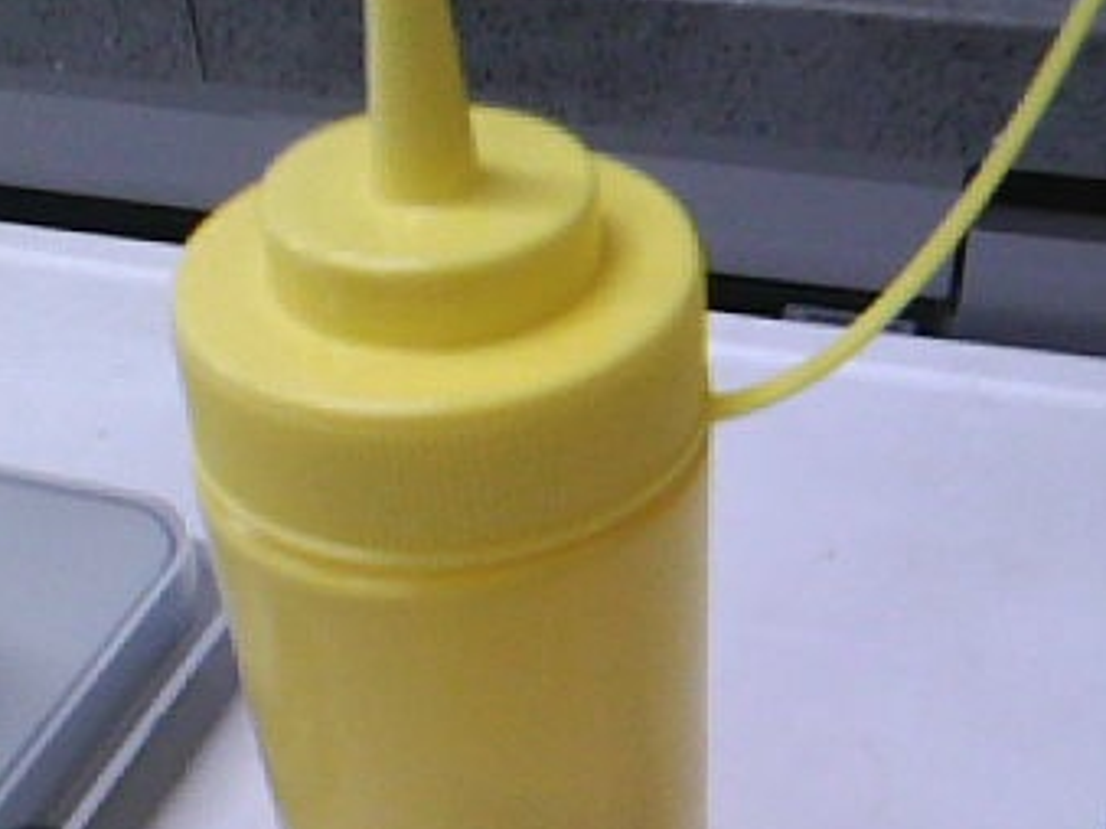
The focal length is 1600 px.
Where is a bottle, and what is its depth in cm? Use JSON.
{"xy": [445, 334], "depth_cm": 16.8}
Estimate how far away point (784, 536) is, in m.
0.398
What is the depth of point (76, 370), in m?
0.466
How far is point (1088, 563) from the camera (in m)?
0.385
